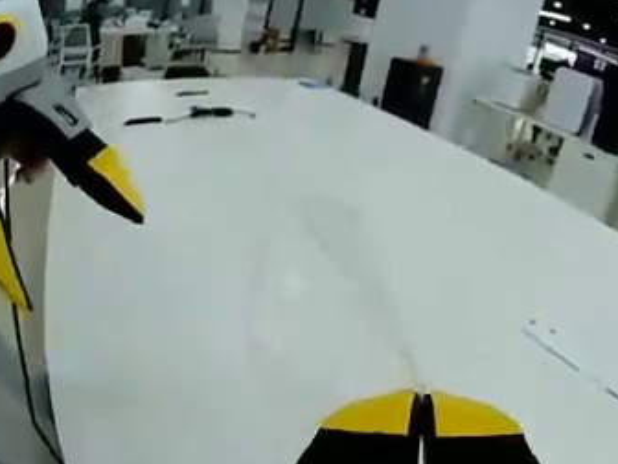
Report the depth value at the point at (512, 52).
It's about 2.572 metres away.
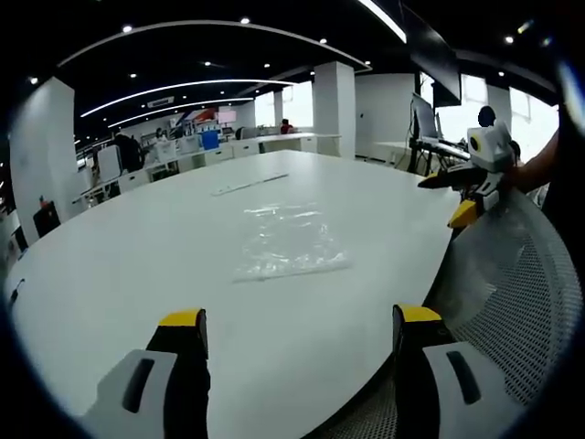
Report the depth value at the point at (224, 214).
It's about 0.436 metres away.
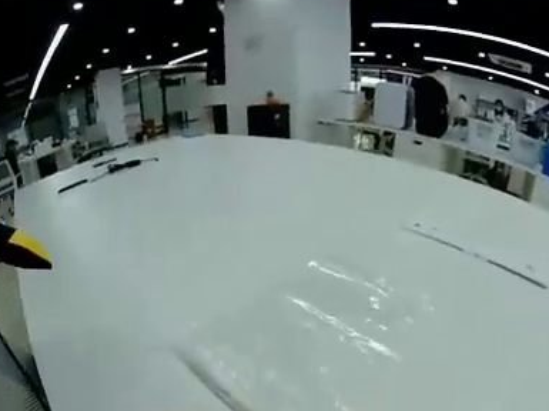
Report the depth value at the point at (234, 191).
It's about 0.700 metres away.
